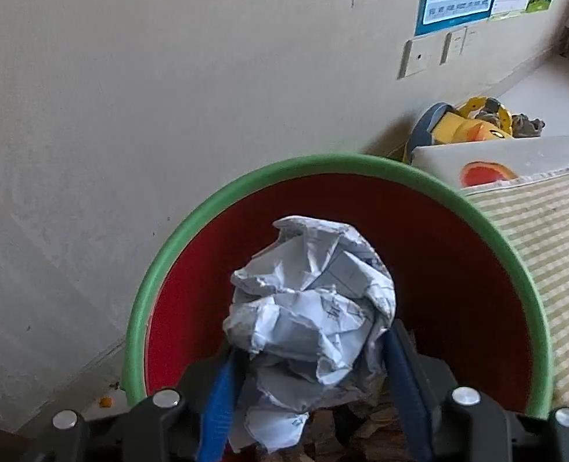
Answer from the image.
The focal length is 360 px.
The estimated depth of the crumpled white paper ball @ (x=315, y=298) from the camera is 4.0 in.
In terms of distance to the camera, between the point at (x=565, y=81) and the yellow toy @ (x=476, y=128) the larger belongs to the point at (x=565, y=81).
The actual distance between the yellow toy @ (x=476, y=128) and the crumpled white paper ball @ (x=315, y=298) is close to 30.1 in.
